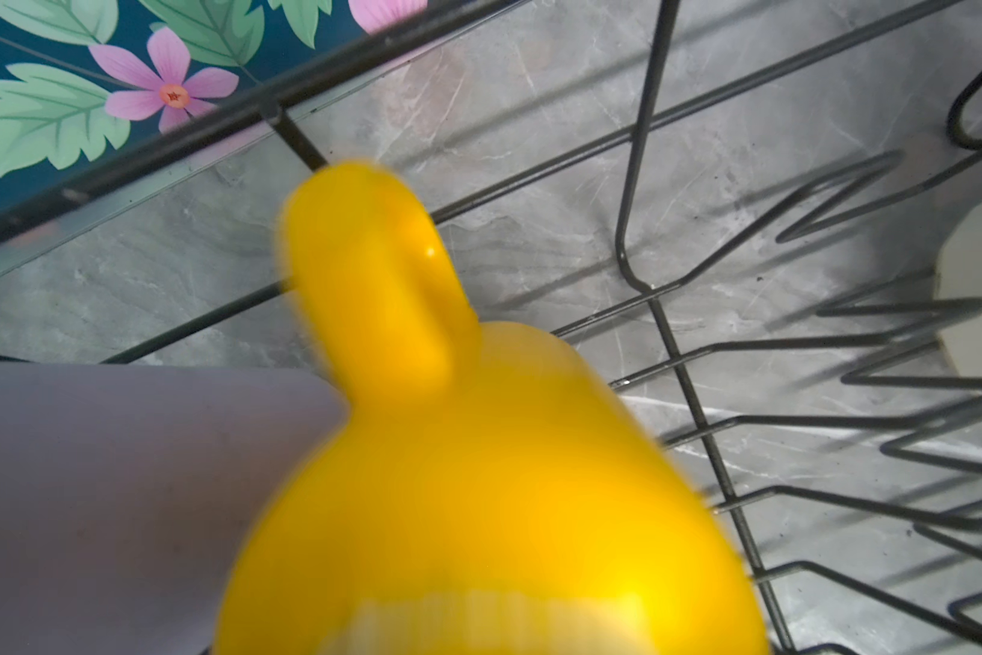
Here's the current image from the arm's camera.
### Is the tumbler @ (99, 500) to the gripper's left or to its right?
Left.

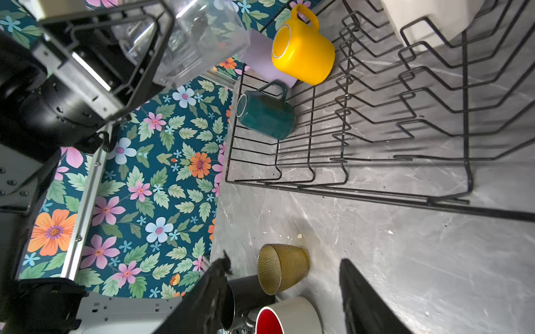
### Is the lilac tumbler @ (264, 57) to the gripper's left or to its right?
Left.

